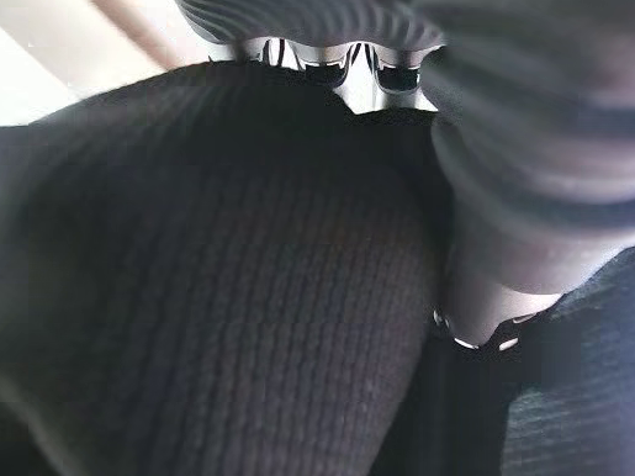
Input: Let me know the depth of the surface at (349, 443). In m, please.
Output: 0.068 m
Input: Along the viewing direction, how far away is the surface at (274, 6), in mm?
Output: 75 mm
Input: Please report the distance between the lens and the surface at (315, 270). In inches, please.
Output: 2.7 in
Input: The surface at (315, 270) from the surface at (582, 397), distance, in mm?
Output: 62 mm
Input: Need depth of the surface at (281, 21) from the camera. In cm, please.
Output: 7.9 cm
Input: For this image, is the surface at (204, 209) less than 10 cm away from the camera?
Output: yes
